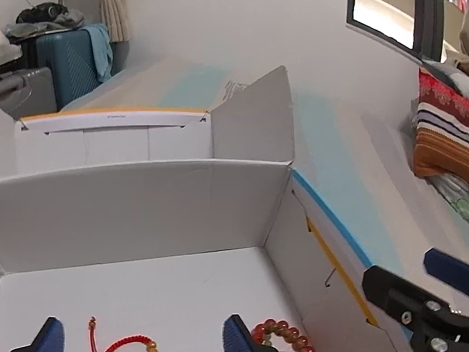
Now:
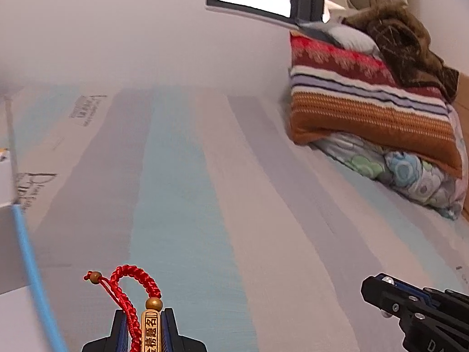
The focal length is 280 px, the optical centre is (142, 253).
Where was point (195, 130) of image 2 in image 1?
[341, 141]
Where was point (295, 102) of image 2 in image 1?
[420, 137]
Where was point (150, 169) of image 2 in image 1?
[319, 168]
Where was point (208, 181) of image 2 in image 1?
[365, 192]
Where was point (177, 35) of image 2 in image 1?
[319, 45]
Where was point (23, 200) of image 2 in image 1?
hidden
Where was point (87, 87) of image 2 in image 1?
[230, 74]
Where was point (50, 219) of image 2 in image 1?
hidden
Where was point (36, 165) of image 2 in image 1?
hidden
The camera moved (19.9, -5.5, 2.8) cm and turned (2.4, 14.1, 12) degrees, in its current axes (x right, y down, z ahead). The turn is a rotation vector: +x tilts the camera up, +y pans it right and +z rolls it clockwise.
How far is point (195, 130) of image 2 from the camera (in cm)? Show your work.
In image 1: (341, 141)
Lens distortion: too large to triangulate
Estimated depth: about 76.9 cm
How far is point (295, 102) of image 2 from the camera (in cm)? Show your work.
In image 1: (420, 137)
Lens distortion: too large to triangulate
Estimated depth: about 72.3 cm
